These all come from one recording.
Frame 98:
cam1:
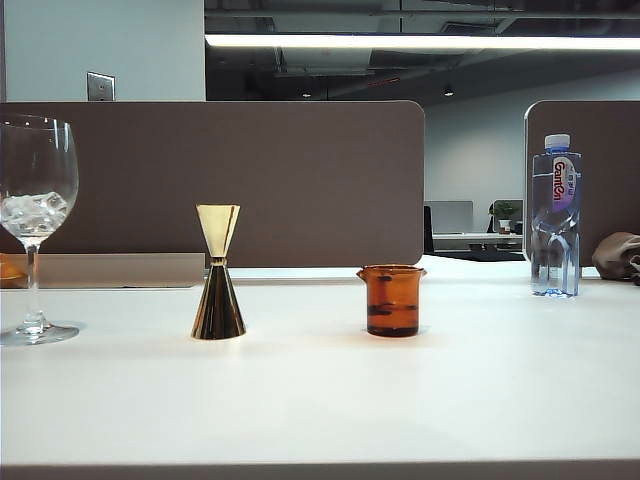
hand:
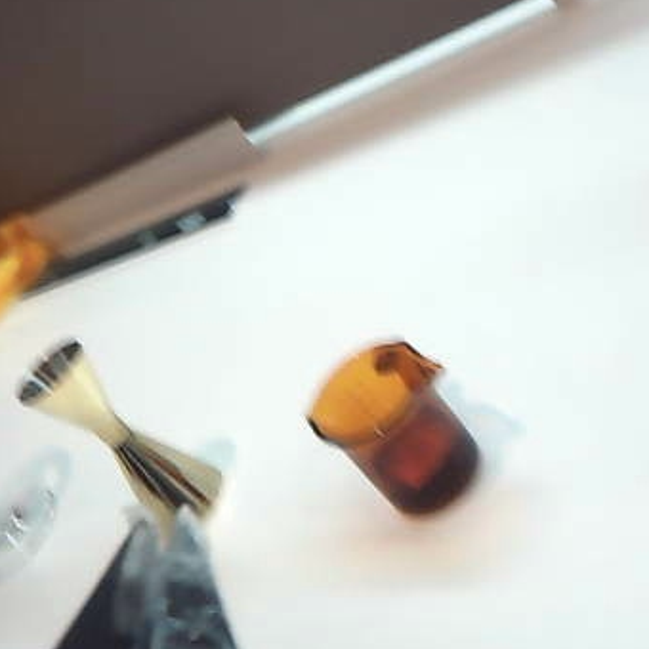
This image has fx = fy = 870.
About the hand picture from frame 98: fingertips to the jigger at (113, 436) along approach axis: 27.8 centimeters
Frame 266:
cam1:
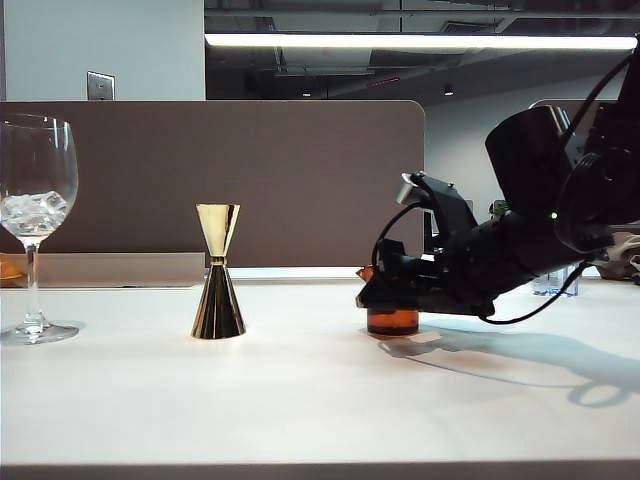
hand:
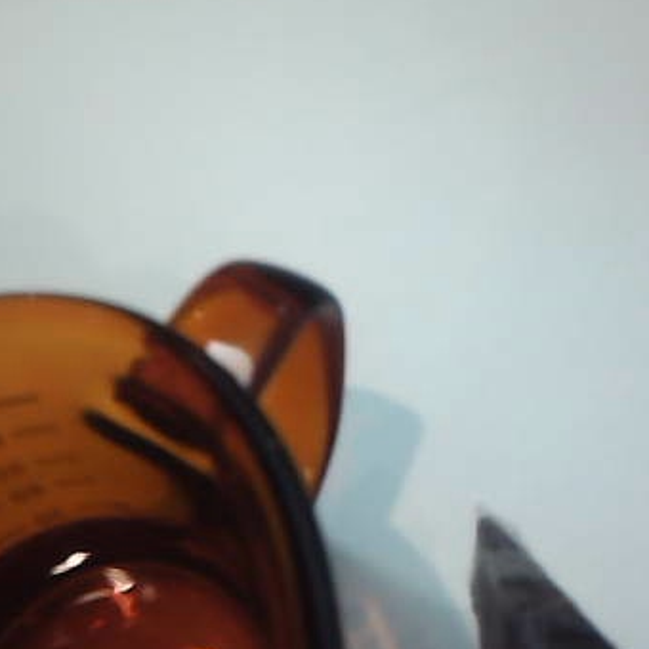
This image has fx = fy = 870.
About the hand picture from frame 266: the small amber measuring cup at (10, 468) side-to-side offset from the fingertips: left by 1.7 centimeters
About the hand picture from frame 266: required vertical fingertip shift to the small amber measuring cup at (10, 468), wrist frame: up by 0.8 centimeters
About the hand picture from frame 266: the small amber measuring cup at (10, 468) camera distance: 9.4 centimeters
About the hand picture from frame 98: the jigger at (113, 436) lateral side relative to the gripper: left
